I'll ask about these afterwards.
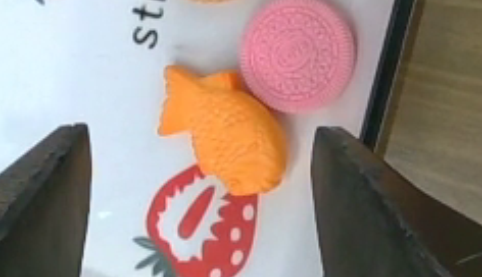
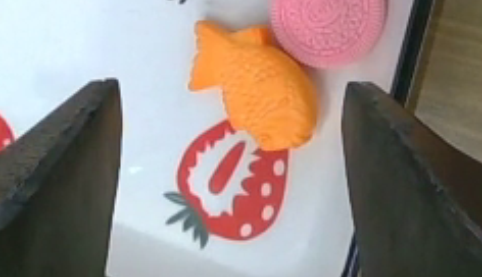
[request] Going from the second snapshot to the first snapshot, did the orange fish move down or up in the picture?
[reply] down
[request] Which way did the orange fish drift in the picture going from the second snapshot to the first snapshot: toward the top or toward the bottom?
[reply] toward the bottom
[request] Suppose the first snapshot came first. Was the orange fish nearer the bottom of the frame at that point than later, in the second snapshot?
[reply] yes
